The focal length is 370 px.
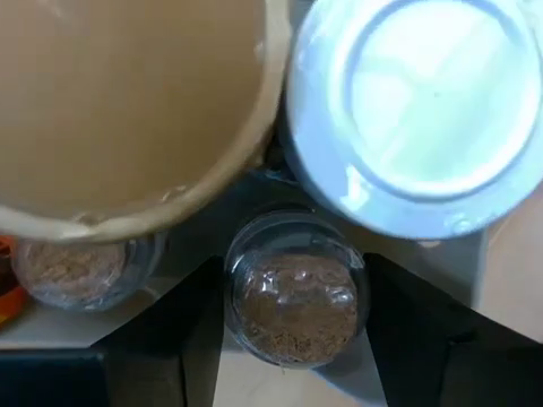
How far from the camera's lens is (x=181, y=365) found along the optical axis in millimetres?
62

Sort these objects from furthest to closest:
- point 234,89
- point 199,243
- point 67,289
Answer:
point 199,243 > point 67,289 > point 234,89

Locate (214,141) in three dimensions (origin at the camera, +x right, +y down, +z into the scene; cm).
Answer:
(-0.8, -0.8, 4.8)

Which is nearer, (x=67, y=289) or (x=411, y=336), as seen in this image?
(x=411, y=336)

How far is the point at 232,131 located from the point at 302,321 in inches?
2.10

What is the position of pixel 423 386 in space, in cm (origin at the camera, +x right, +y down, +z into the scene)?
(2.9, 3.5, 7.0)

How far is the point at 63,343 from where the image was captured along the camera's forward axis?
158 millimetres

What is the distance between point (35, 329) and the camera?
0.16m

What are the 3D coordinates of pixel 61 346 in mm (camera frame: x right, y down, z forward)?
(-94, 64, 159)

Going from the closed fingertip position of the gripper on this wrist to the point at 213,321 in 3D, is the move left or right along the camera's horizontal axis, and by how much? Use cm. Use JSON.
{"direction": "left", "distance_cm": 1.9}

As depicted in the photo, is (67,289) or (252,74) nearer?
(252,74)

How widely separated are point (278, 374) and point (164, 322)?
0.411 feet

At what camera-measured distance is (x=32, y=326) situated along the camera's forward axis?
15.6 centimetres

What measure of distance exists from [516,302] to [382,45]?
180 millimetres

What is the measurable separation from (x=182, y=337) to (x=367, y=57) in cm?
5.4

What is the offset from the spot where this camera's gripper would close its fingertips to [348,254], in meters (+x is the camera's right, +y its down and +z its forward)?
(0.014, -0.007, -0.017)

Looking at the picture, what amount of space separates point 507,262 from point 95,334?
19.6cm

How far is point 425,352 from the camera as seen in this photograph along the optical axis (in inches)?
2.71

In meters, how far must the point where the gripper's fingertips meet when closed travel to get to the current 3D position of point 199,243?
0.06

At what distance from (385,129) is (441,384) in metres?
0.04

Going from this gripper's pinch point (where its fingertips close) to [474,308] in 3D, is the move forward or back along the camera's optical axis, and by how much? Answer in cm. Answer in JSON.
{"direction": "forward", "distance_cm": 7.0}

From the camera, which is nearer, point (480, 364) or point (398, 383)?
point (480, 364)

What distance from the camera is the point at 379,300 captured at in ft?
0.29

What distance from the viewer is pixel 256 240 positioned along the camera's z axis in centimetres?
9.3

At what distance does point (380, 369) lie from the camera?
88 mm

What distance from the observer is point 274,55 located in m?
0.05

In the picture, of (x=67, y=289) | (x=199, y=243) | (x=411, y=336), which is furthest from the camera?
(x=199, y=243)
